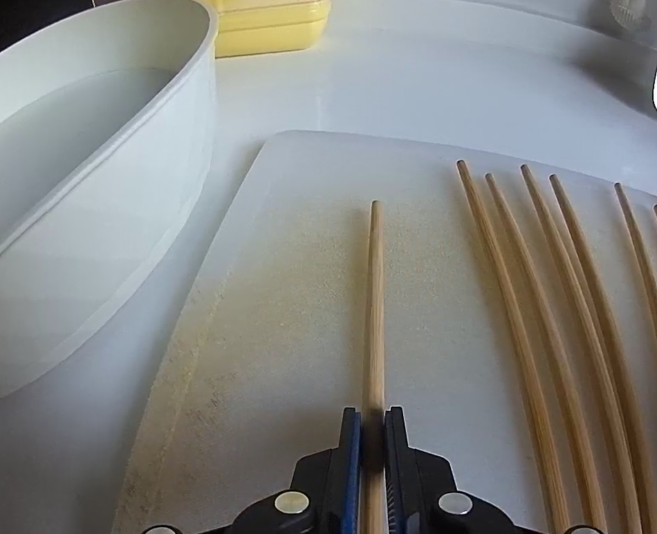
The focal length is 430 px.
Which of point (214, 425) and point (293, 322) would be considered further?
point (293, 322)

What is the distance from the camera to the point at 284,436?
12.6cm

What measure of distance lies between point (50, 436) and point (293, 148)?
17.8 cm

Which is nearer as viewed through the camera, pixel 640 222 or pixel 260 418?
pixel 260 418

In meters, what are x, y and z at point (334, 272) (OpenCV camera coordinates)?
(0.002, 0.002, 0.164)

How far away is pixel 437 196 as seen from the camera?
0.187 meters

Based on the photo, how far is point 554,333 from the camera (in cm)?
13.6

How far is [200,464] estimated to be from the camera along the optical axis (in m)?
0.122

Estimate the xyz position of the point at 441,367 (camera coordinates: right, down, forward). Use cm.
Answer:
(3.8, 3.4, 13.6)

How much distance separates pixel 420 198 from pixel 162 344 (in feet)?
0.414

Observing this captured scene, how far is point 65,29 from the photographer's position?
247mm

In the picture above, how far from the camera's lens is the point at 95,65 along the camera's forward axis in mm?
273

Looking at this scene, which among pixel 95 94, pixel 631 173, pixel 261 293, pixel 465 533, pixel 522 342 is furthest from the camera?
pixel 95 94

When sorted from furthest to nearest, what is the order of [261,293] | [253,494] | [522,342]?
[261,293] > [522,342] > [253,494]

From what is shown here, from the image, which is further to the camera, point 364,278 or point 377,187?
point 377,187

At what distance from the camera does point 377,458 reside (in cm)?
11.5

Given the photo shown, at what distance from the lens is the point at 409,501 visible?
7.3cm

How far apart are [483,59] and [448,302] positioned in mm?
259

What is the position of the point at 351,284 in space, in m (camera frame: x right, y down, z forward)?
(0.009, 0.007, 0.160)

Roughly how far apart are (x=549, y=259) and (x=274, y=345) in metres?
0.116

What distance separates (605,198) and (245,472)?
0.678 ft

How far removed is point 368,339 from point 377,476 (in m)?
0.048

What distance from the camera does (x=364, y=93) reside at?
10.48 inches
